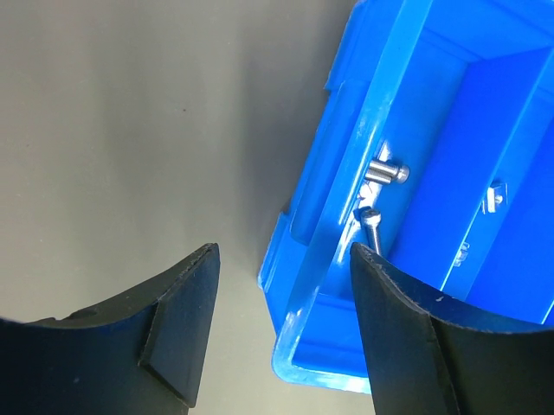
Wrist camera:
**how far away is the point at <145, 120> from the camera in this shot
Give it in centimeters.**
The depth is 18.9cm.

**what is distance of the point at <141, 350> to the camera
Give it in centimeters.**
Somewhere near 7.2cm.

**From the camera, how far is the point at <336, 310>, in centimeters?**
Close to 21.2cm.

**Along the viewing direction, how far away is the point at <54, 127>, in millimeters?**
Estimated at 181mm.

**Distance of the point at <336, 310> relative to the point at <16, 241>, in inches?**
The distance is about 7.6in.

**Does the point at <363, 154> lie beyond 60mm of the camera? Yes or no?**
Yes

